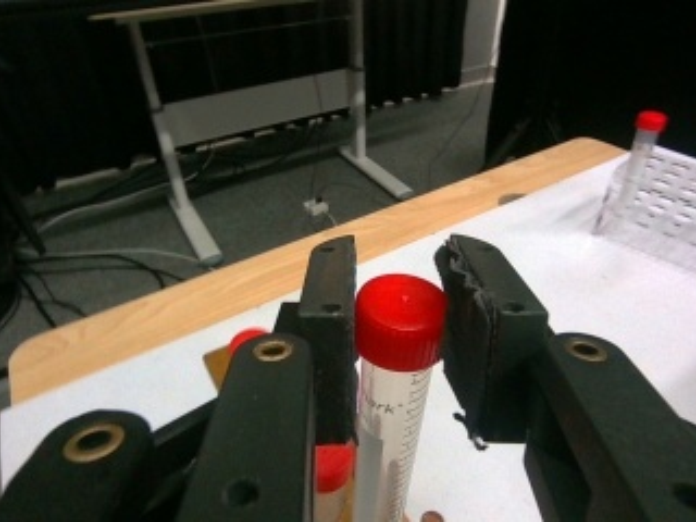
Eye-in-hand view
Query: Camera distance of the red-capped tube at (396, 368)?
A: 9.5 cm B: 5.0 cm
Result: A
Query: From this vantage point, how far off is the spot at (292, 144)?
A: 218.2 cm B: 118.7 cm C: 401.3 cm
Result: A
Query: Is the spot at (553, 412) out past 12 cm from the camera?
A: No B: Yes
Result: A
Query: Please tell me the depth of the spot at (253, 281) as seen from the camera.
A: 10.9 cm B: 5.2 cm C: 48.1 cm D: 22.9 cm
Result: C
